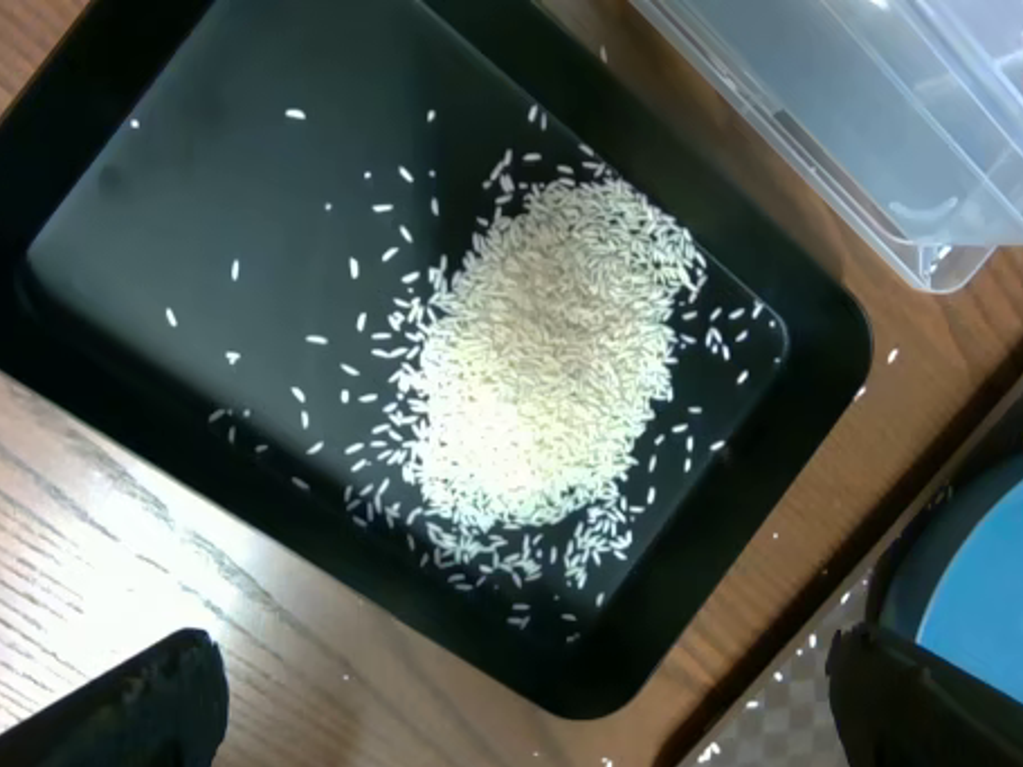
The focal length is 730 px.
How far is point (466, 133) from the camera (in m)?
0.264
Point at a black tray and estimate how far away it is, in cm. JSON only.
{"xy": [145, 176], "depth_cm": 24.4}
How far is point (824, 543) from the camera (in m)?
0.323
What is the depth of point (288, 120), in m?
0.251
